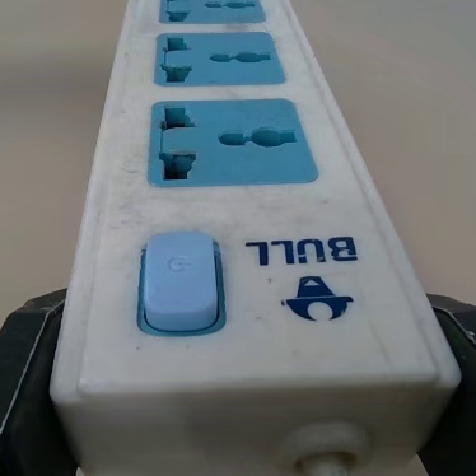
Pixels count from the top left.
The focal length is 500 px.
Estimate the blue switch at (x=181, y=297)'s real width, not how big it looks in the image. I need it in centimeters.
Roughly 1.1 cm.

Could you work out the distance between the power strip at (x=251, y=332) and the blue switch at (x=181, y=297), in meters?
Roughly 0.011 m.

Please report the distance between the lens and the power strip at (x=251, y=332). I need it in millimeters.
Roughly 69 mm.

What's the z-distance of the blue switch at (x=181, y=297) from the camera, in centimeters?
Roughly 6.9 cm.

